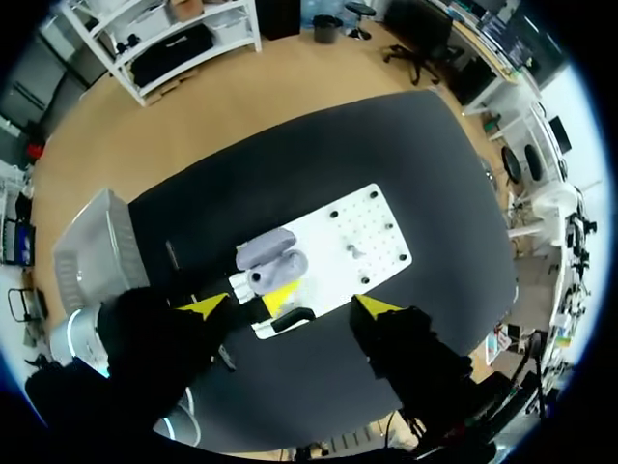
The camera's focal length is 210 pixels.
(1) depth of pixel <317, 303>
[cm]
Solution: Seen from the camera, pixel <317, 303> lies at a depth of 31.2 cm.
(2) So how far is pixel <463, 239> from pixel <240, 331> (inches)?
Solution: The distance from pixel <463, 239> to pixel <240, 331> is 18.9 in.
